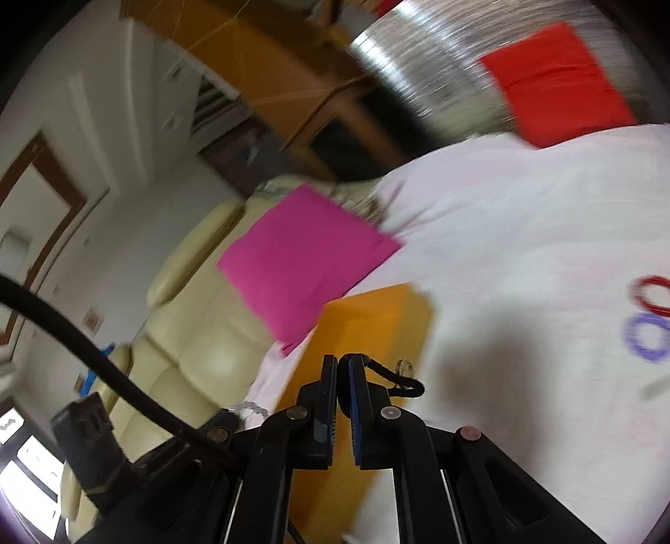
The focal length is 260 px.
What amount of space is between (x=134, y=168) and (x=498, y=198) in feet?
13.122

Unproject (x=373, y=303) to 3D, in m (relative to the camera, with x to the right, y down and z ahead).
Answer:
(0.055, 0.014, 0.402)

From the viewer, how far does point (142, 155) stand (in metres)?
2.294

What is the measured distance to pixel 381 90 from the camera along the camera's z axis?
0.796m

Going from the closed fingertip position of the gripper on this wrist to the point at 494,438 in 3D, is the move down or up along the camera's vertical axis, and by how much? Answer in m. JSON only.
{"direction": "down", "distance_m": 0.094}

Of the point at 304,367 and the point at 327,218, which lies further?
the point at 327,218

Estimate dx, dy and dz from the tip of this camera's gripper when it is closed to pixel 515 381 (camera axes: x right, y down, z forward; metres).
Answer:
(0.171, 0.048, 0.069)

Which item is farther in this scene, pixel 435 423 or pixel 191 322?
pixel 191 322

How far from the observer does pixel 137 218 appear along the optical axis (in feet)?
9.908

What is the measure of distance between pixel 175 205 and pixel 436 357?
441.4 centimetres

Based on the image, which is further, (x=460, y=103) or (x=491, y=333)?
(x=460, y=103)

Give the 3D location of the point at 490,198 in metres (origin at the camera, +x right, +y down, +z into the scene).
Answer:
(0.311, -0.196, 0.434)

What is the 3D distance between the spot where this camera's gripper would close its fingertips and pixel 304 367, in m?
0.326

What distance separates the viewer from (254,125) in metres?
4.085

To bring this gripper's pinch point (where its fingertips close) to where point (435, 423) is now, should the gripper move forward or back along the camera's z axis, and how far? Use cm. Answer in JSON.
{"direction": "forward", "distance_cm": 10.5}

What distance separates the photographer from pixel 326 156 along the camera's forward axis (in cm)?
101.1

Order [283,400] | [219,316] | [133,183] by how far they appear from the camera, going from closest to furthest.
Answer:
[283,400] < [219,316] < [133,183]

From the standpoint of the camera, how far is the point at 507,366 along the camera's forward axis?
0.215 meters

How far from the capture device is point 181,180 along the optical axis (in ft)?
11.218

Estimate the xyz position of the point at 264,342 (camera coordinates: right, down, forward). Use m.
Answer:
(-0.204, 0.135, 0.685)

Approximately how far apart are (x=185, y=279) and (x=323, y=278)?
0.544m

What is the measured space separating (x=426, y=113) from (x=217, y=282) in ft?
3.350

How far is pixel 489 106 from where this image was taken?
624mm

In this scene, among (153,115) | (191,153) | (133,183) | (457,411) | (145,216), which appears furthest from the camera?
(191,153)

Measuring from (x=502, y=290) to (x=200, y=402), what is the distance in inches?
35.42

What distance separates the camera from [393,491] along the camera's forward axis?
0.703 feet

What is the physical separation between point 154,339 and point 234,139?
4.548m
